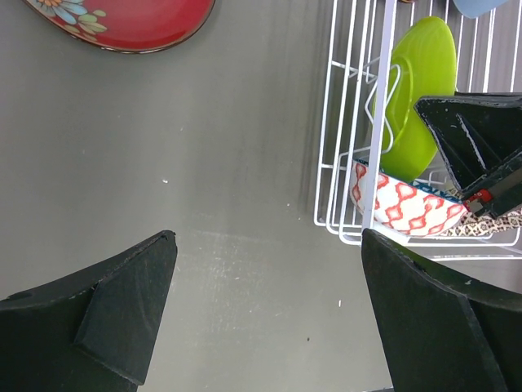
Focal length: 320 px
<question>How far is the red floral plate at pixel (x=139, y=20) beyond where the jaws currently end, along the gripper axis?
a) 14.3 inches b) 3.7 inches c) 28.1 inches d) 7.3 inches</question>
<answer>d) 7.3 inches</answer>
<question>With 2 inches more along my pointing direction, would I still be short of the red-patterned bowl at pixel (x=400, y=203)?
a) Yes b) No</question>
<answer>a) Yes</answer>
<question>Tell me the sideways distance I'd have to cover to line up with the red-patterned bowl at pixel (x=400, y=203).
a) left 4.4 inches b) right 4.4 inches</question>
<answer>b) right 4.4 inches</answer>
